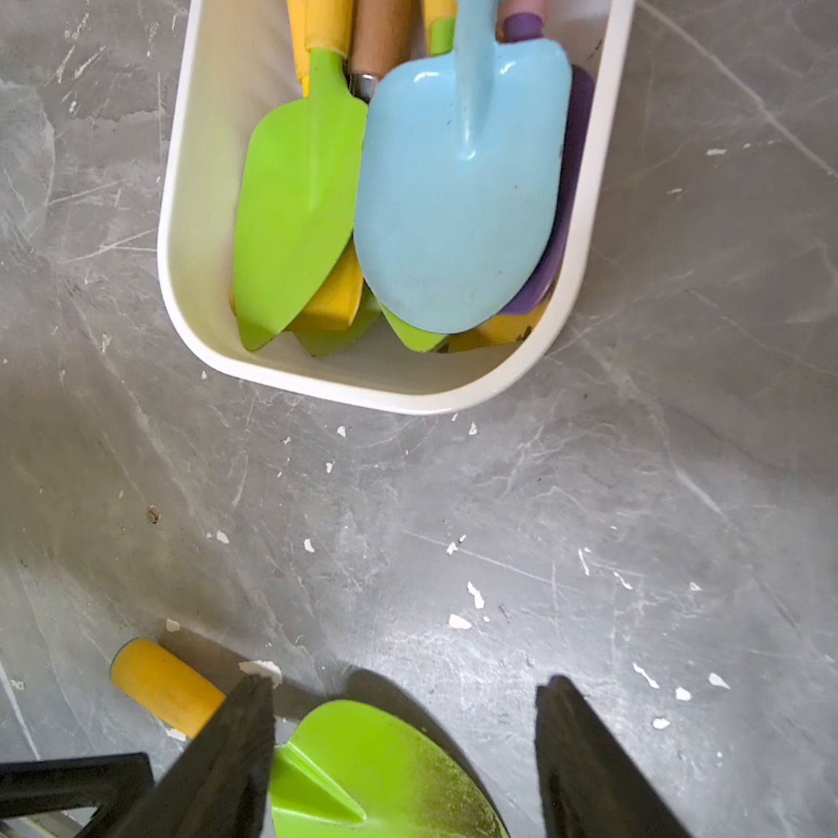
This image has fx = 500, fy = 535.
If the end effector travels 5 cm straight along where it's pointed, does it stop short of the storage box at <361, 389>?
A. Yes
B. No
A.
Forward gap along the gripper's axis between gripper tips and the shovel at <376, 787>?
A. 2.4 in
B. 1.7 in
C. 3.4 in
A.
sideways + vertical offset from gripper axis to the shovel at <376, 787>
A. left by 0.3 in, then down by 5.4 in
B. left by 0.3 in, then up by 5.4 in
A.
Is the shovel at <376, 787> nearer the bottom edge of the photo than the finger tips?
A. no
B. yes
B.
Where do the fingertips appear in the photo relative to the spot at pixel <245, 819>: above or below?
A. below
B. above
B.
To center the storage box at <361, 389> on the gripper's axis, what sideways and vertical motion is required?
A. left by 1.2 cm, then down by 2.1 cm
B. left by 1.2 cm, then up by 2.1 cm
B.
